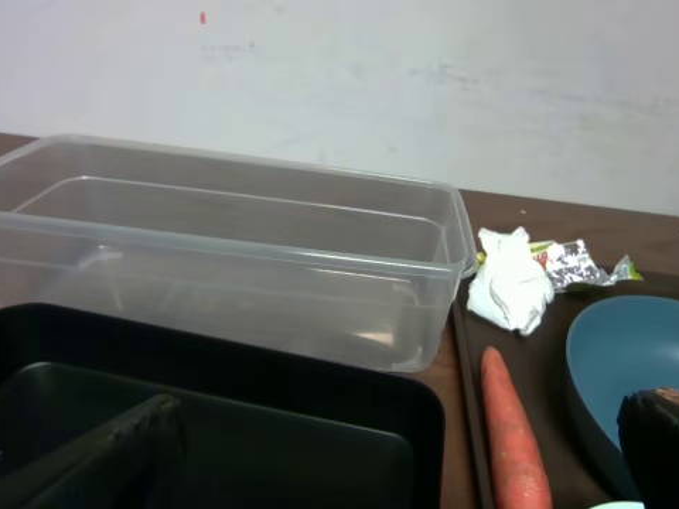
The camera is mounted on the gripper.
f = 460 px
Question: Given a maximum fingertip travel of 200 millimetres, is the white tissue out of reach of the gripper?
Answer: Yes.

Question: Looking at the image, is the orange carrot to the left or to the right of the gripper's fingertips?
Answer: right

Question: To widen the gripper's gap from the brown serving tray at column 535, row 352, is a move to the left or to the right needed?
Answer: left

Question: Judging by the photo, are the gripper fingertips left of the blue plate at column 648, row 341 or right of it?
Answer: left

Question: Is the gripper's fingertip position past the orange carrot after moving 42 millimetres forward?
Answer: No.

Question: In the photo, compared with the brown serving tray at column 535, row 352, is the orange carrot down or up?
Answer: down

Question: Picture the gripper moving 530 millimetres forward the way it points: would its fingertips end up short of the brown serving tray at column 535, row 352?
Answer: No.

